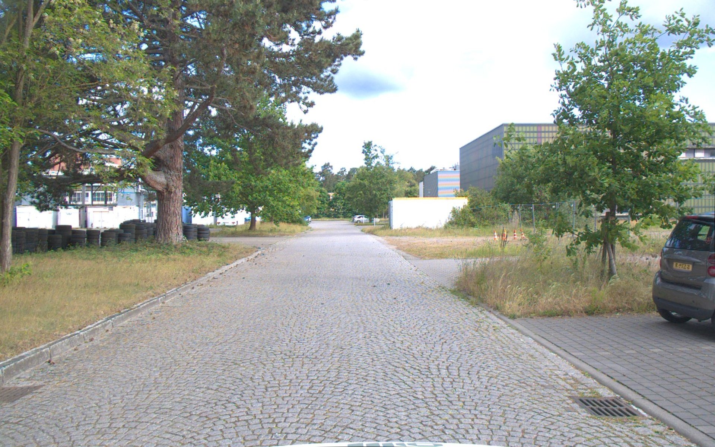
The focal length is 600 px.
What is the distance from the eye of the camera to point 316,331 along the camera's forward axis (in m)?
8.16

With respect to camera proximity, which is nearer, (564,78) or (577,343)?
(577,343)

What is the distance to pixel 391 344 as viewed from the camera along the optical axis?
7366mm

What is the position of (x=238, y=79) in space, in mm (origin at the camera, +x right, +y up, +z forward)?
(-3282, 3535, 15840)

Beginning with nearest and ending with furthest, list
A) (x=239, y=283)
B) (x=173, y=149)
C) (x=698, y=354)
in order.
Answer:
(x=698, y=354)
(x=239, y=283)
(x=173, y=149)

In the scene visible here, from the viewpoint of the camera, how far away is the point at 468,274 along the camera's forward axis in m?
12.9

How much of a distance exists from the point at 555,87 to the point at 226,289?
830 centimetres

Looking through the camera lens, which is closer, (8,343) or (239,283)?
(8,343)

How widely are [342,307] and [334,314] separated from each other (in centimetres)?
77

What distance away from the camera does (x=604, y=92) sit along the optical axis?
11042mm

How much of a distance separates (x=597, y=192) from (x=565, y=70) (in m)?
2.64

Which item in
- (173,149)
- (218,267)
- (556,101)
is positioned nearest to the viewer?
(556,101)

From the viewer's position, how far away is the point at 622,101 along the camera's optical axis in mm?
10858

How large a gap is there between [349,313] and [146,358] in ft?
11.7

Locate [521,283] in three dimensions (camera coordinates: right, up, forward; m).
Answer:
(2.84, -1.09, 10.80)

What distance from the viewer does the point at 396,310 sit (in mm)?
10127

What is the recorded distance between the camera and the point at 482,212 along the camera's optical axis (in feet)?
157

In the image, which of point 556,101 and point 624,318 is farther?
point 556,101

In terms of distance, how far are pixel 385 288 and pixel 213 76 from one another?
656 cm

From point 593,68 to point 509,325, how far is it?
205 inches

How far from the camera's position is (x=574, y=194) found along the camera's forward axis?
12.6 metres

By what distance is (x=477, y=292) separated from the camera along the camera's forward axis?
1124 cm

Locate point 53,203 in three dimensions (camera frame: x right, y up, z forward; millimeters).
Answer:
(-13034, 674, 25291)
